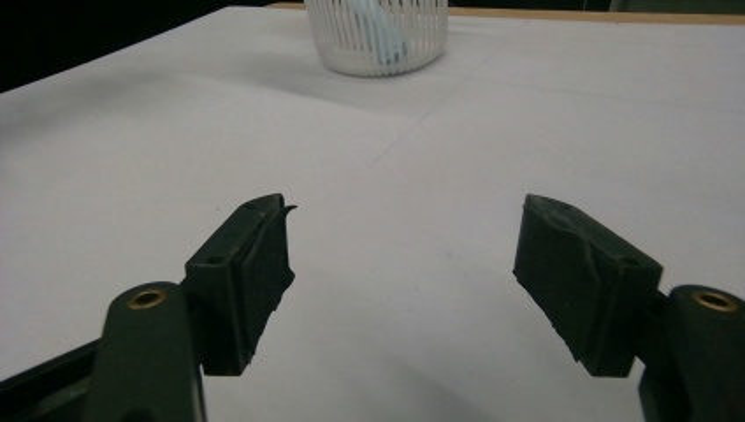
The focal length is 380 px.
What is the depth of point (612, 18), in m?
0.38
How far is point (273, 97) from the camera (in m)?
0.33
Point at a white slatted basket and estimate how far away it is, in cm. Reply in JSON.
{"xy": [378, 37], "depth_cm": 30.3}
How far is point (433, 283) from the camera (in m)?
0.16
